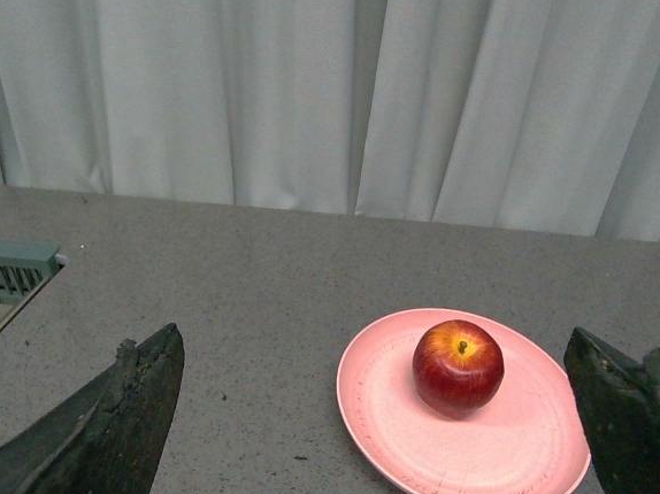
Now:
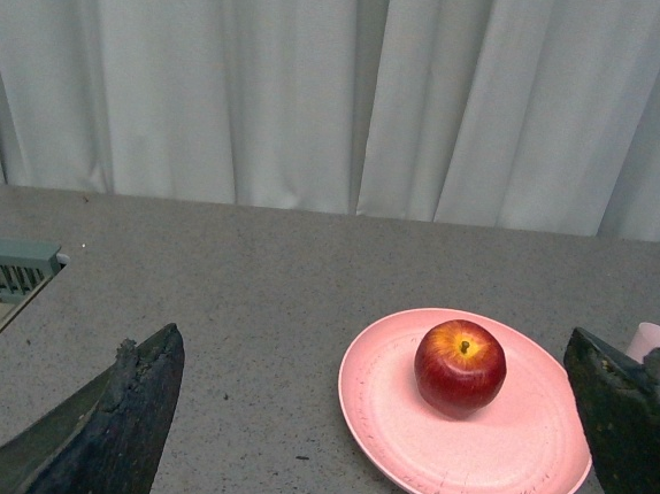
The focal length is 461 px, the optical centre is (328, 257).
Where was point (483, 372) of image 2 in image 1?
[481, 372]
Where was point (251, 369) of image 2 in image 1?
[249, 369]
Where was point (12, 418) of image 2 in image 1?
[10, 419]
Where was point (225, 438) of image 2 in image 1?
[224, 438]
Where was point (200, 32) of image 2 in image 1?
[198, 33]
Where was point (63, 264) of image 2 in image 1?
[62, 265]
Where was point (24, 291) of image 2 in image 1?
[23, 292]
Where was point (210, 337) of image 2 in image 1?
[209, 337]
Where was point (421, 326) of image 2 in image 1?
[419, 326]
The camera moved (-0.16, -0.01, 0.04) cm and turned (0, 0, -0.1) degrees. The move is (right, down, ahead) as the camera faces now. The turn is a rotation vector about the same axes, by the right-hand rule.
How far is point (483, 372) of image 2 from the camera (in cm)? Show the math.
Match in image 1: (481, 372)
Lens distortion: small
Without the rotation = (481, 372) rotated by (0, 0, 0.1) degrees = (481, 372)
Shift in x = 481 - 483 = -2 px, too small to triangulate
Depth by eye ~ 38.7 cm
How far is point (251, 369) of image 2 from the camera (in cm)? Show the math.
Match in image 1: (249, 369)
Lens distortion: small
Without the rotation = (249, 369) rotated by (0, 0, 0.1) degrees = (249, 369)
Shift in x = 249 - 251 = -2 px, too small to triangulate
Depth by eye ~ 46.3 cm
